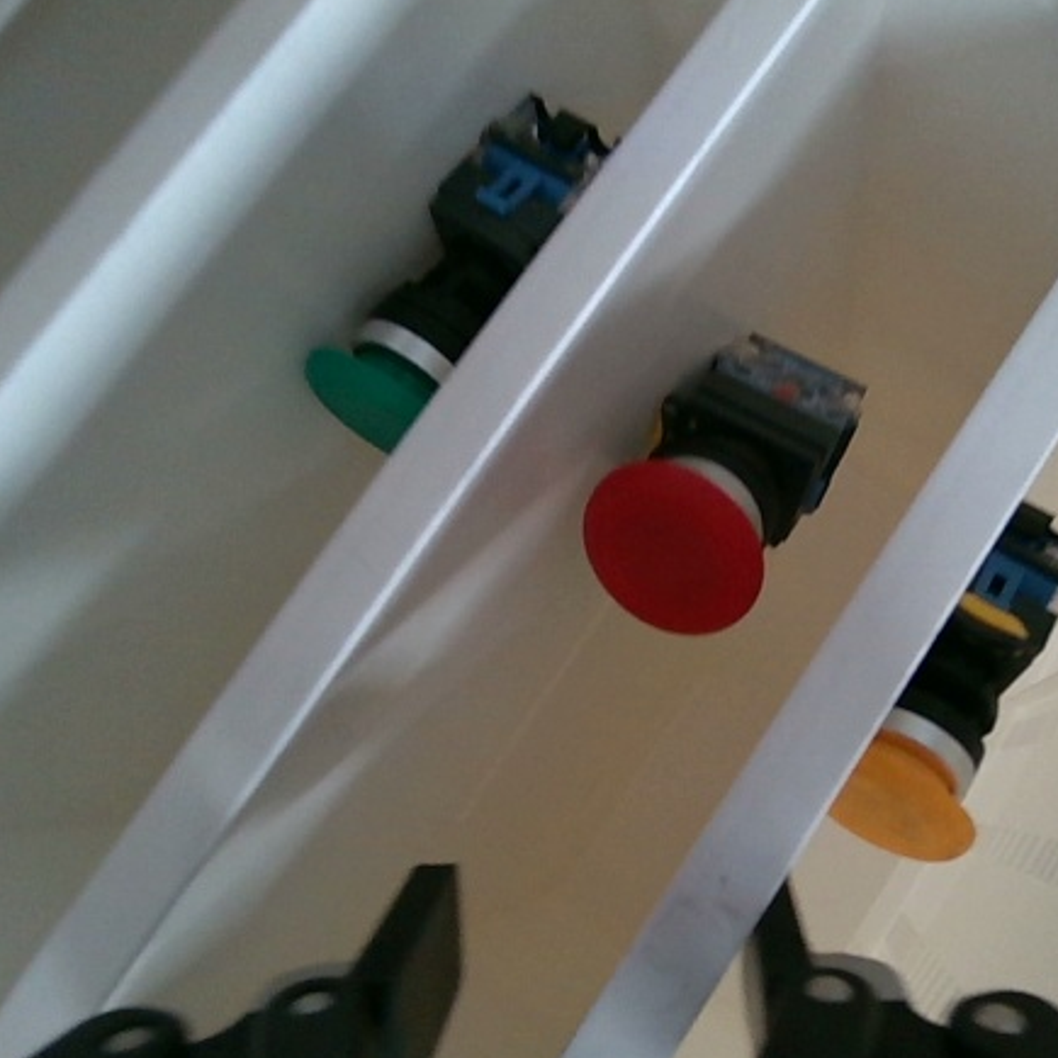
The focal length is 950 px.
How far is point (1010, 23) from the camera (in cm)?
17.4
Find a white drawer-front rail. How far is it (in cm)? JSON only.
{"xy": [1020, 475], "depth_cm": 12.8}
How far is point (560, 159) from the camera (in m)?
0.209
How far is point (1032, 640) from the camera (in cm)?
19.3
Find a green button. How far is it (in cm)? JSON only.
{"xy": [373, 395], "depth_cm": 20.4}
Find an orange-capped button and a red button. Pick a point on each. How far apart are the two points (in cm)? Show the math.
Orange-capped button: at (903, 811), depth ≈ 18.2 cm
Red button: at (674, 546), depth ≈ 18.3 cm
Difference across the image ≈ 6.8 cm
Depth difference = 18.3 − 18.2 = 0.1 cm
Distance = √(difference across the image² + depth difference²) = √(6.8² + 0.1²) = 6.8 cm
